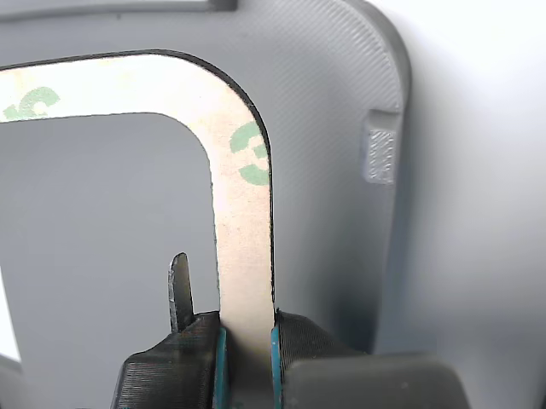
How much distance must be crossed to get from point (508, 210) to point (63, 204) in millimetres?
153

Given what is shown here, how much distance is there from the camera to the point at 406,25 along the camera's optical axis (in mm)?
182

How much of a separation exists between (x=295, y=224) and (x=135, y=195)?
50 mm

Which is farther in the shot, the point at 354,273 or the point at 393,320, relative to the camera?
the point at 393,320

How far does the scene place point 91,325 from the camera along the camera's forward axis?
0.656 ft

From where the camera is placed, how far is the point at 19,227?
7.58 inches

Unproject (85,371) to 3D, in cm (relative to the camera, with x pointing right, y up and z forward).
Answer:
(-7.7, -6.0, 21.1)

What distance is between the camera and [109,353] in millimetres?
203

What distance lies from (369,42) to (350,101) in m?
0.017

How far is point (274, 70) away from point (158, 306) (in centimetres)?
8.7

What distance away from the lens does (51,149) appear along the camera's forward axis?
0.578 ft

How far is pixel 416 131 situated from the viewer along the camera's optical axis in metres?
0.195

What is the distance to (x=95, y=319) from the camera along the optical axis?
19.8cm

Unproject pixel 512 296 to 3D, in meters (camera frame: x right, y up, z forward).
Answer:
(0.088, -0.030, 0.207)

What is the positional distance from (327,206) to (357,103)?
30 mm

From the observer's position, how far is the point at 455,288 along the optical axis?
212 millimetres

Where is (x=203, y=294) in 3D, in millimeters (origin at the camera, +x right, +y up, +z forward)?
(-25, -24, 181)

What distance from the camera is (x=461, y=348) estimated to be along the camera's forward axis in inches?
8.69
